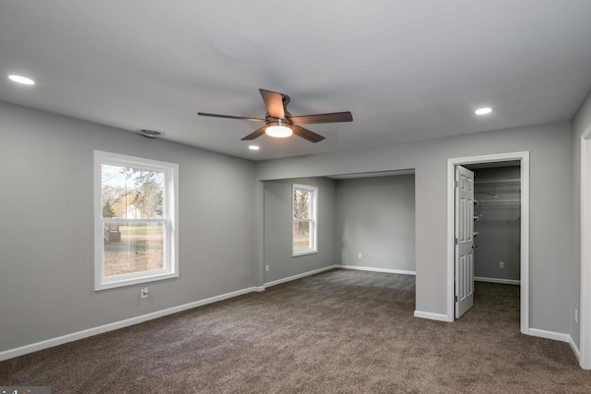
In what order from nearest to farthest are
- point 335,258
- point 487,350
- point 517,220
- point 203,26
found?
point 203,26 → point 487,350 → point 517,220 → point 335,258

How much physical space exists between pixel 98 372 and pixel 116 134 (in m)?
2.60

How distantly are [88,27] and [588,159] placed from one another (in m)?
3.88

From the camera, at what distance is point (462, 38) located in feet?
6.66

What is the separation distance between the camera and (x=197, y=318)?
4.50m

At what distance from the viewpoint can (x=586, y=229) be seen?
118 inches

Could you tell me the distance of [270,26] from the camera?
191 cm

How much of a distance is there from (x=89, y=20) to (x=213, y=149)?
3466 millimetres

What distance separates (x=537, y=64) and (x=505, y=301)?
4.19 meters

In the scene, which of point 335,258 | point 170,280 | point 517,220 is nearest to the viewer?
point 170,280

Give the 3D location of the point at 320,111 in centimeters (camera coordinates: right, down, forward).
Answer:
(24, -83, 337)

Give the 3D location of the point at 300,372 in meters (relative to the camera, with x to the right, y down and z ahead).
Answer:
(0.04, 1.51, 2.96)

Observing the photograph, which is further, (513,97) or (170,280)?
(170,280)

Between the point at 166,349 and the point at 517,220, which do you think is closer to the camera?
the point at 166,349

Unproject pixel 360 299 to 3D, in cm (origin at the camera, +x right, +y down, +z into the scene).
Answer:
(104, 164, 555)

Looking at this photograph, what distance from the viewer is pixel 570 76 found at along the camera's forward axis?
254 cm

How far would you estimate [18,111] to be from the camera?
336cm

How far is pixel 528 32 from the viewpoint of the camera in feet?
6.41

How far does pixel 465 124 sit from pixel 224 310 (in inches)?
153

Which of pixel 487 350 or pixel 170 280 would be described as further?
pixel 170 280

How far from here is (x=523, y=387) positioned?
8.88 feet

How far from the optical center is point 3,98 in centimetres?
318

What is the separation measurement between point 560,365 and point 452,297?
1.36 m
